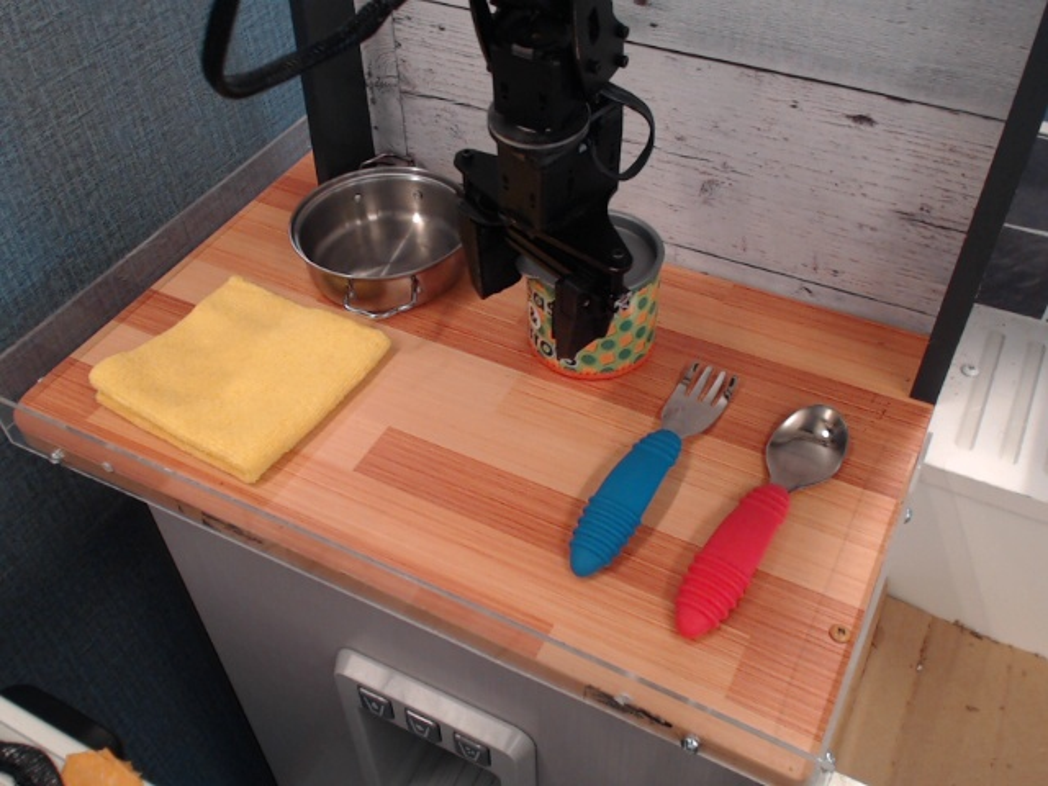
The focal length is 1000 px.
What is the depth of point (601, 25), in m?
0.354
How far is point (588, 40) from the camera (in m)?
0.348
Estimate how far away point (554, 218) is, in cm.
40.8
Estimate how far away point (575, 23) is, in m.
0.337
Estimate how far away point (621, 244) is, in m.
0.402
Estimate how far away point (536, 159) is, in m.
0.383
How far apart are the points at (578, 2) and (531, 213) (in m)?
0.097
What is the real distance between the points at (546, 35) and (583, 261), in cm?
9.9
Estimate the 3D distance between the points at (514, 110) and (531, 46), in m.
0.028
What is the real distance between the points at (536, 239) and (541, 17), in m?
0.098
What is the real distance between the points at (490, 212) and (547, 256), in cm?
3.8
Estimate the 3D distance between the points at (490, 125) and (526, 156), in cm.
1.8
